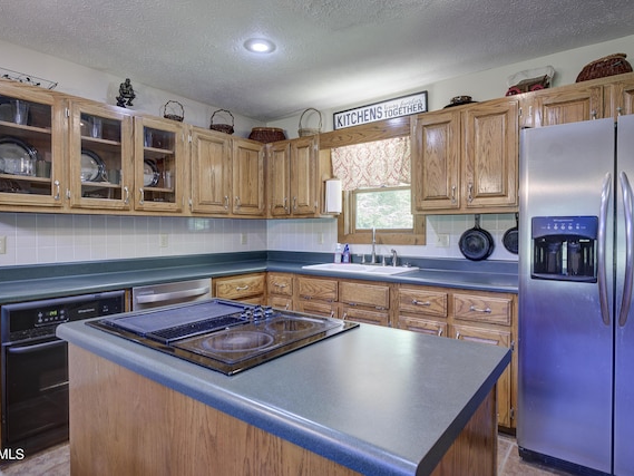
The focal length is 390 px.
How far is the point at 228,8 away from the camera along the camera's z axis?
2.09 meters

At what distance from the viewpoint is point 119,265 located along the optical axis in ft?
10.1

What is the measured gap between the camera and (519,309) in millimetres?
2068

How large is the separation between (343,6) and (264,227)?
265cm

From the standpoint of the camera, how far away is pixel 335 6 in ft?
6.76

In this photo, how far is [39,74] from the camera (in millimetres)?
2664

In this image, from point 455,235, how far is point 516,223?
46 centimetres

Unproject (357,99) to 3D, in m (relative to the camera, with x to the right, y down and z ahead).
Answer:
(0.37, -1.27, 3.55)

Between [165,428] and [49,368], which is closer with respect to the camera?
[165,428]

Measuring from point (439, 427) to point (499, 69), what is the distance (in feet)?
9.66

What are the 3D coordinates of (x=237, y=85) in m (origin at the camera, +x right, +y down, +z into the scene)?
(-0.65, -1.26, 3.19)

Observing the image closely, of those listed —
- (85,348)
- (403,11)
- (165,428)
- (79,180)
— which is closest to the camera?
(165,428)

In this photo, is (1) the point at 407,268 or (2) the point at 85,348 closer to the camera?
(2) the point at 85,348

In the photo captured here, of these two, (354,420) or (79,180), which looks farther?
(79,180)

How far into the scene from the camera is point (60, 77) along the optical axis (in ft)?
9.05

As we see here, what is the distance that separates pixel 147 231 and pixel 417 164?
7.48ft

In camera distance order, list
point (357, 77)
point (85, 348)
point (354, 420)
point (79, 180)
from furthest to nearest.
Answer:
point (357, 77)
point (79, 180)
point (85, 348)
point (354, 420)

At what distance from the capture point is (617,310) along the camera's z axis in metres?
1.80

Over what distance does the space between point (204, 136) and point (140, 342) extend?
8.34 ft

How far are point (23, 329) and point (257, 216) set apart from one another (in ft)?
6.84

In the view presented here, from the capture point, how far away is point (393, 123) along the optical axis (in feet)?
10.1

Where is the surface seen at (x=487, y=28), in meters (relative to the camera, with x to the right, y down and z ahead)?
(1.02, -1.25, 2.30)

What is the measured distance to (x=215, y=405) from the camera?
2.71 ft
